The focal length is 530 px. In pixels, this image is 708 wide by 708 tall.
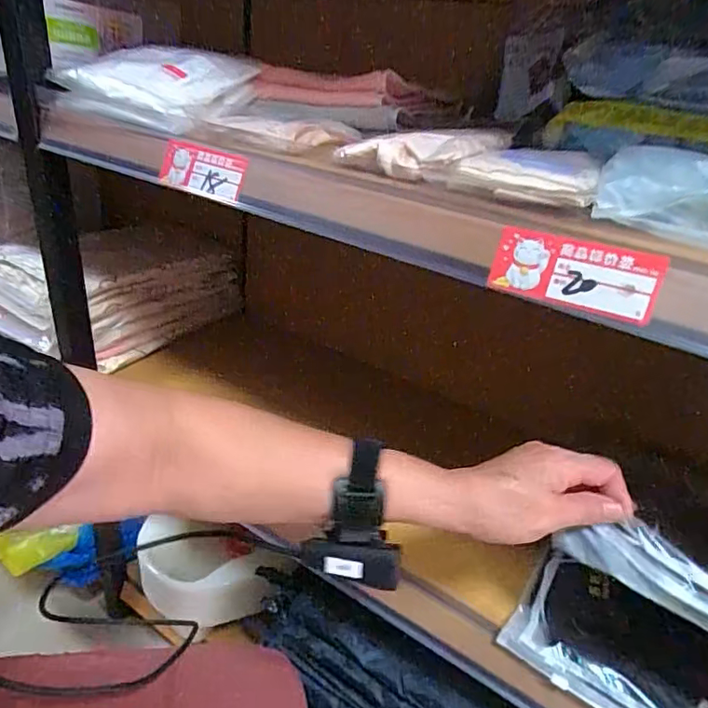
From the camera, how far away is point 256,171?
41.4 cm

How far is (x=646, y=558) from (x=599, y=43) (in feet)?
1.193

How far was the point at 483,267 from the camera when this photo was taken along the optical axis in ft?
1.078

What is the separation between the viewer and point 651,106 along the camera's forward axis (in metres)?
0.400

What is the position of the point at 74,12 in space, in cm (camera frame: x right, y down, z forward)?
(-30.8, -37.6, 56.8)

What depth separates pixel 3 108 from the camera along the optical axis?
1.844 feet

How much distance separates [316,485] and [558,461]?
0.162 metres

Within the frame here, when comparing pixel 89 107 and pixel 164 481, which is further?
pixel 89 107

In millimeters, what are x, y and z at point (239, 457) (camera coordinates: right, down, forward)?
(-75, 68, 347)

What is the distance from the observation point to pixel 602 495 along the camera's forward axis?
0.374 m

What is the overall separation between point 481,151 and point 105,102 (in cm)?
35.2

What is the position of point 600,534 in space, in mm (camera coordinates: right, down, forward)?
(169, 124, 371)

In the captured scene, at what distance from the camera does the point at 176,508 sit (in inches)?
13.49

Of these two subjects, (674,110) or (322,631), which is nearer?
(674,110)

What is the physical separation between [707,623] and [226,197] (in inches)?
17.40

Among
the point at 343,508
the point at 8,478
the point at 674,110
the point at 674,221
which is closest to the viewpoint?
the point at 8,478

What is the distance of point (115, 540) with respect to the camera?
89.1 centimetres

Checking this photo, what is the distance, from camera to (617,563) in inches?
14.31

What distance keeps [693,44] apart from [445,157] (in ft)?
0.611

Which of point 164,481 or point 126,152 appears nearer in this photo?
point 164,481

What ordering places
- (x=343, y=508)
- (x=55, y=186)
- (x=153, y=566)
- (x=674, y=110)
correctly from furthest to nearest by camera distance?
(x=153, y=566), (x=55, y=186), (x=674, y=110), (x=343, y=508)

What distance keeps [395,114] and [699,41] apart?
0.731ft

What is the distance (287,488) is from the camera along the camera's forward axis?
1.150 feet
